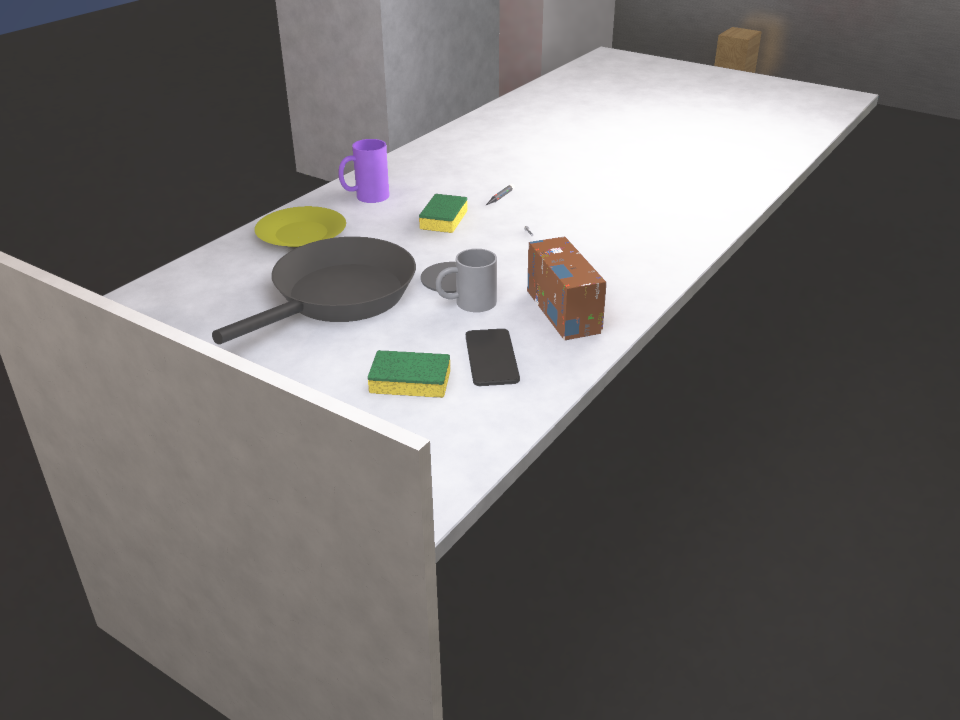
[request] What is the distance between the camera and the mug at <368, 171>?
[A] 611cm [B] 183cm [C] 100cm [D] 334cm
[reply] B
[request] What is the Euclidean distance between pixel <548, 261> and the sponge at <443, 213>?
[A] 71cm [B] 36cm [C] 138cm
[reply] B
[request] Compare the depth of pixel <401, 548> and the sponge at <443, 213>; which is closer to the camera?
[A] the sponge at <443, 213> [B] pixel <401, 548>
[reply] B
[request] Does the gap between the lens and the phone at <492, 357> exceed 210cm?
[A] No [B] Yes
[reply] A
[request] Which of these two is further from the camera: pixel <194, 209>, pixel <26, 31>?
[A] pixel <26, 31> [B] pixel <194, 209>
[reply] A
